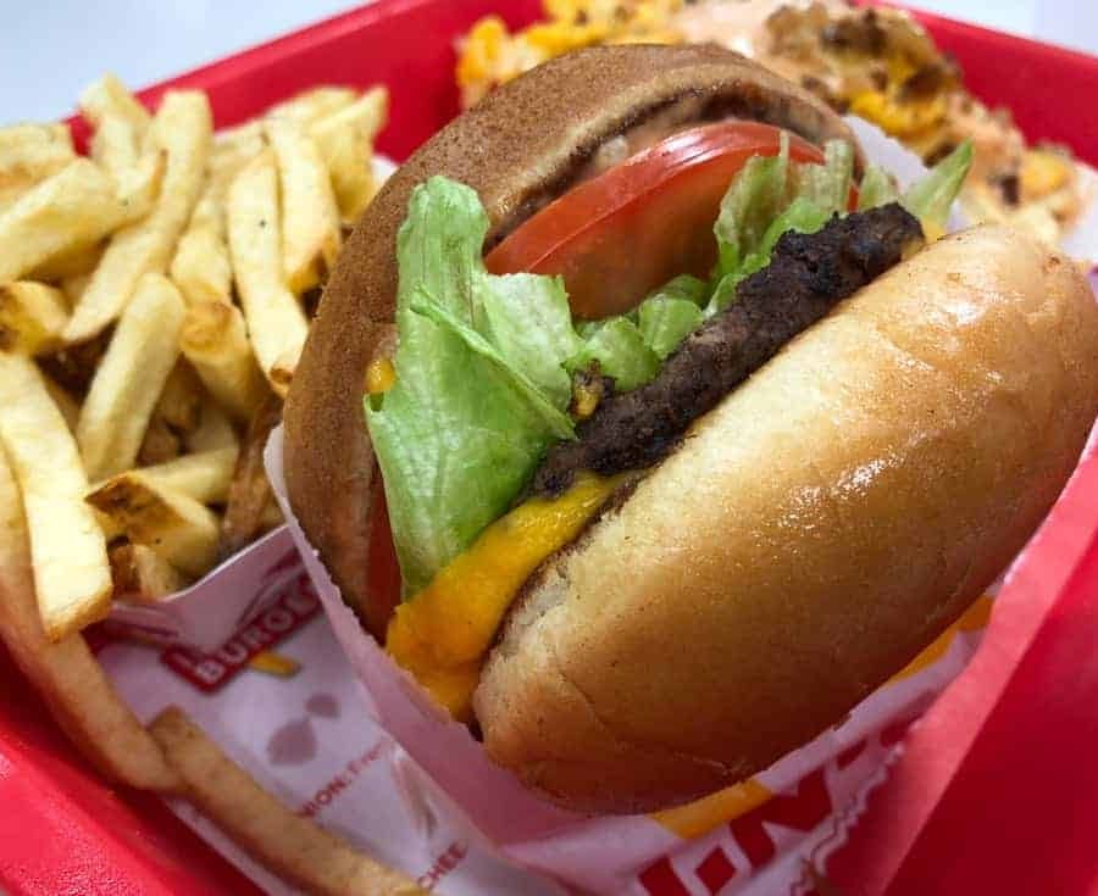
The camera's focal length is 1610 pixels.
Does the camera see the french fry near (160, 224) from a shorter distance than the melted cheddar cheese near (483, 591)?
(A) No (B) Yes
A

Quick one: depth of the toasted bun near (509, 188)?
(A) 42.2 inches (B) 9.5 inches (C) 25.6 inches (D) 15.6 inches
B

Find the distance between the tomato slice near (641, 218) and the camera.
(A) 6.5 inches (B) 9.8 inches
B

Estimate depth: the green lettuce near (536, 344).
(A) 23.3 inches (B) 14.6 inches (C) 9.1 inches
C

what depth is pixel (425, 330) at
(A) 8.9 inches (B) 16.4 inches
A

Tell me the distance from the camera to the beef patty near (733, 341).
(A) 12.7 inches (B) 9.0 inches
B

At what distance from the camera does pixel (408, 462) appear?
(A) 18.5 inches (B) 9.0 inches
B

